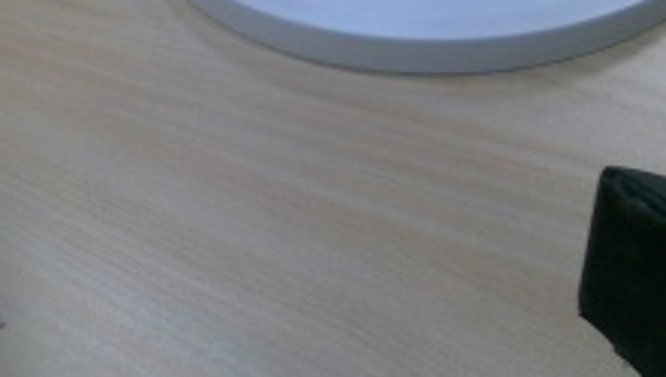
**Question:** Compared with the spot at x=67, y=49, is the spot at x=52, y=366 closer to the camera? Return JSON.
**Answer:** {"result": true}

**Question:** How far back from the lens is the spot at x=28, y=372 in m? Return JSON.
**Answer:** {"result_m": 0.135}

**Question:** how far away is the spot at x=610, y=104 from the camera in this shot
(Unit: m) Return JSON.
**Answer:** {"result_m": 0.182}

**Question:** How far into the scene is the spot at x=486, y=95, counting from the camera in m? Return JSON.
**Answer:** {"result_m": 0.185}

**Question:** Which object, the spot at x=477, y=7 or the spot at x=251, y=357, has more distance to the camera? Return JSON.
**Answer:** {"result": "spot at x=477, y=7"}

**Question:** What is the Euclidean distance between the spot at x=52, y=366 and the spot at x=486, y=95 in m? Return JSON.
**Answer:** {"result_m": 0.129}

